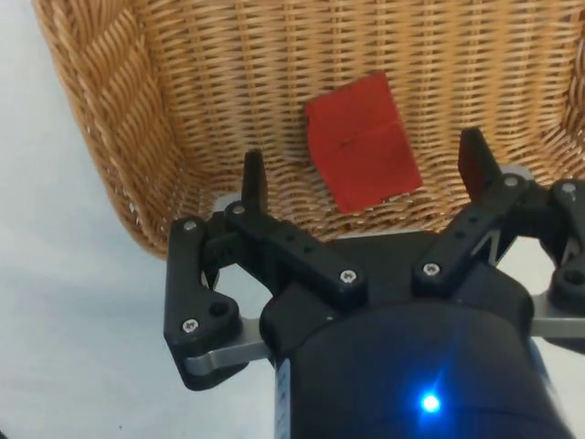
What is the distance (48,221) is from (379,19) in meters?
0.263

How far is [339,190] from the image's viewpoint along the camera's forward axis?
30.6 centimetres

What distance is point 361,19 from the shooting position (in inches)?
11.73

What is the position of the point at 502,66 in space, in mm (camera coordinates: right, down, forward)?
(118, -93, 318)

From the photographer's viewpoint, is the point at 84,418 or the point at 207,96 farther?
the point at 84,418

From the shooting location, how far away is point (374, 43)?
30.8 cm

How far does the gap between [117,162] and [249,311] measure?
0.212 meters

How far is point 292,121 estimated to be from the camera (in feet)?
1.102

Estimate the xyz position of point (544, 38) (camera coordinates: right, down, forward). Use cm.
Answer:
(13.7, -10.5, 30.8)

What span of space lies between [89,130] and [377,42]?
0.160 metres

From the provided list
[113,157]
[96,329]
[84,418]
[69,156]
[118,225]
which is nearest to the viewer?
[113,157]

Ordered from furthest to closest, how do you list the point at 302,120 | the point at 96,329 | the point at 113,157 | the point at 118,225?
1. the point at 96,329
2. the point at 118,225
3. the point at 302,120
4. the point at 113,157

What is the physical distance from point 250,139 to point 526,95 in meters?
0.166

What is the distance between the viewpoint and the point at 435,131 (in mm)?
346

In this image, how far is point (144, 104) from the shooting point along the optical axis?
30.9 cm

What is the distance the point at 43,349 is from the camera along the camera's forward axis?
19.26 inches

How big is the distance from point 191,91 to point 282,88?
0.053 metres

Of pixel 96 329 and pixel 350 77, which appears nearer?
pixel 350 77

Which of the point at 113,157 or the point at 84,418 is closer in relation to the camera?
the point at 113,157

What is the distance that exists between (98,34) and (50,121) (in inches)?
3.90

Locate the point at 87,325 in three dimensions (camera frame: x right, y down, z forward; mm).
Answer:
(-174, 80, 471)

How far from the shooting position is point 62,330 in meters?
0.474

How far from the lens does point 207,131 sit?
1.110 feet
